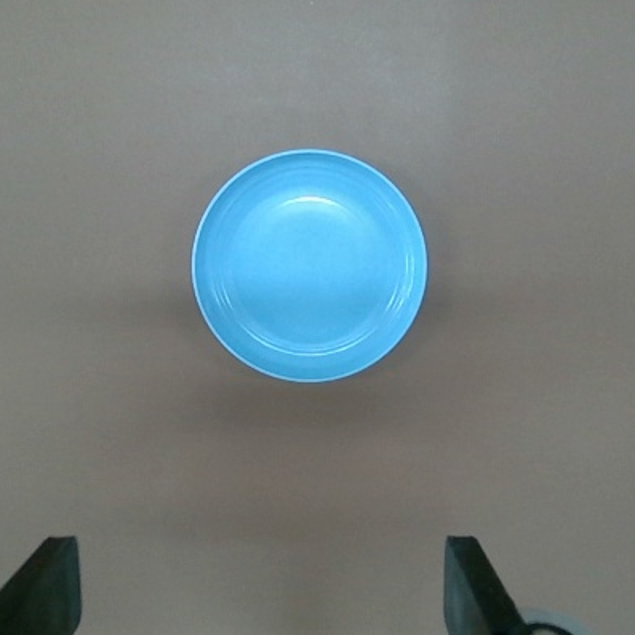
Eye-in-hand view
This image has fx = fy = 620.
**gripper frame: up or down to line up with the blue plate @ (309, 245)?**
Up.

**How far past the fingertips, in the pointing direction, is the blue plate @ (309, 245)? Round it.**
15 in.

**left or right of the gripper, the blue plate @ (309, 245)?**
Right.

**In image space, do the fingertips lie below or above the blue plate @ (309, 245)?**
Below.

